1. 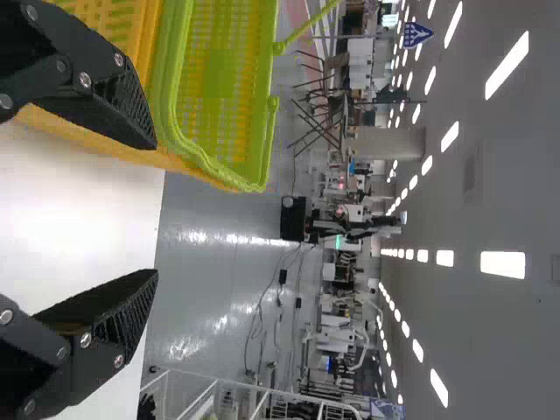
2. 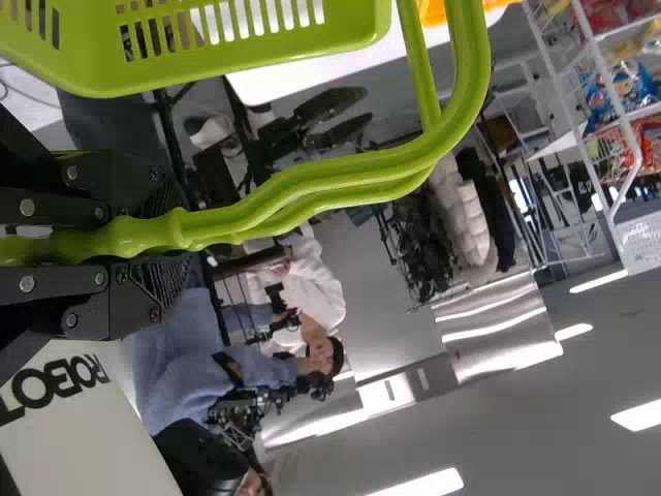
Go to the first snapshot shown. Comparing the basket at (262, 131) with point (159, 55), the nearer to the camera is point (159, 55).
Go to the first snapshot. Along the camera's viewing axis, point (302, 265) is 635 centimeters out.
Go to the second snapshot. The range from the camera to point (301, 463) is 390 centimeters.
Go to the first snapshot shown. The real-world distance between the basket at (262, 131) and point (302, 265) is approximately 599 centimeters.
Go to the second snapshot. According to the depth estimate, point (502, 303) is 372 centimeters from the camera.
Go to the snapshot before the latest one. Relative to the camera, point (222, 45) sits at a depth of 51 centimeters.
